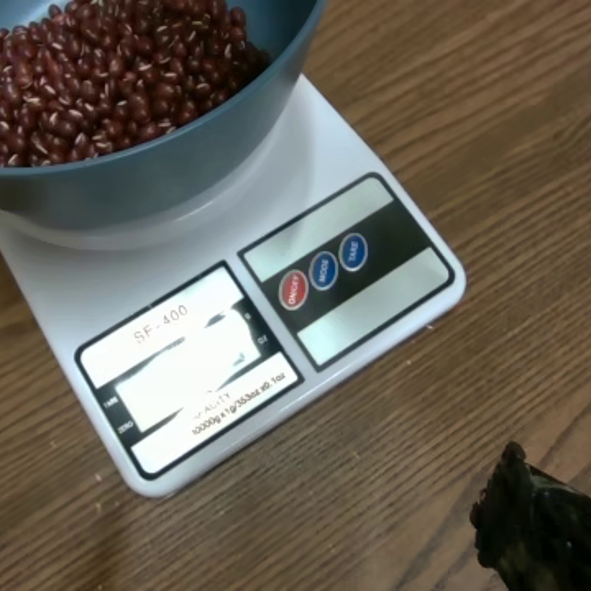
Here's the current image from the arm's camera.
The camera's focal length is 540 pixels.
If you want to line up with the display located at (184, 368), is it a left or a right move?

Left

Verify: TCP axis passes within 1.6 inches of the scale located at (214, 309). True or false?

True

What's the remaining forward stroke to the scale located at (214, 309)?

4.4 inches

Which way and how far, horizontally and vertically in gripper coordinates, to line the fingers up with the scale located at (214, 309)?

0.4 inches left; 0.9 inches down

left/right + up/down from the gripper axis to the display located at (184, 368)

0.8 inches left; 1.5 inches down

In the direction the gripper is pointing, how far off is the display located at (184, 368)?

3.8 inches

